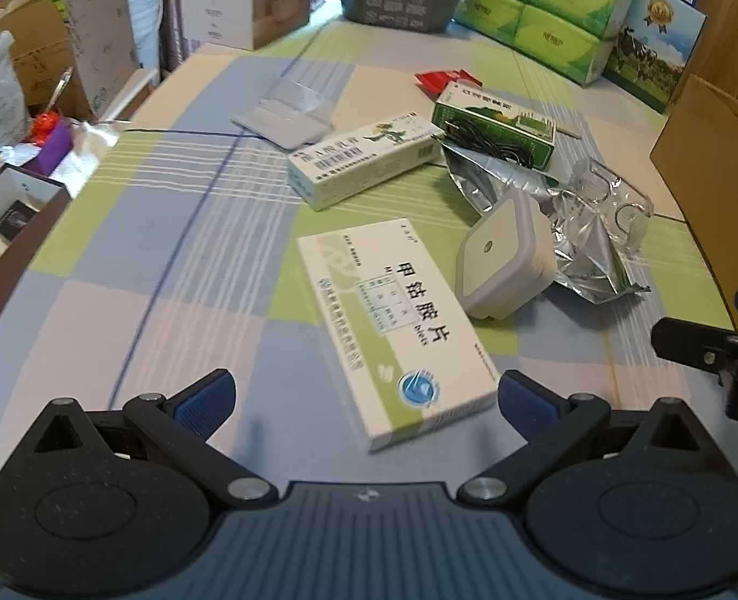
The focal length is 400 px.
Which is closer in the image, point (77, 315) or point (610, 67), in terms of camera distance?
point (77, 315)

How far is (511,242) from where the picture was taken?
203 mm

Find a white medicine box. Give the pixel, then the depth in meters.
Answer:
[397, 331], 0.194 meters

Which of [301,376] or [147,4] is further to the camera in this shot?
[147,4]

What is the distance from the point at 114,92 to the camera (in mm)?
910

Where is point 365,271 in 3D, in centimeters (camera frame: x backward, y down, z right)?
(-21.3, -1.5, -0.2)

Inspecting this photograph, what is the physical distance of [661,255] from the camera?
11.59 inches

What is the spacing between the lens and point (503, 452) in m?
0.189

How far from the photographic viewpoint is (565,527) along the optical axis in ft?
0.160

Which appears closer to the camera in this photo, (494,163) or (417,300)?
(417,300)

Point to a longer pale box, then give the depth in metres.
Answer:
(365, 161), 0.273 metres

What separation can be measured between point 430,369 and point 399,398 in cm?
2.2

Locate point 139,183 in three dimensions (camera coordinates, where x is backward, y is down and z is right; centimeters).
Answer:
(-27.5, -9.0, -18.3)

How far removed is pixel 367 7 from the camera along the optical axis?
0.469 metres

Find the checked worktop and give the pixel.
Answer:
[170,266]

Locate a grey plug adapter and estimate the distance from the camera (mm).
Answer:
[506, 261], 201 mm

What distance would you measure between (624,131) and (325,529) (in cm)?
55.4

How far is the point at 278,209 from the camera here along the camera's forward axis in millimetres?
273

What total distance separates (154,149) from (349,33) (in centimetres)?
33.5

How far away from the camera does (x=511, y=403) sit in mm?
123

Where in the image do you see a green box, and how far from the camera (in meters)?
(495, 120), 0.318 meters

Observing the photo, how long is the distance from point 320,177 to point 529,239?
0.141 meters
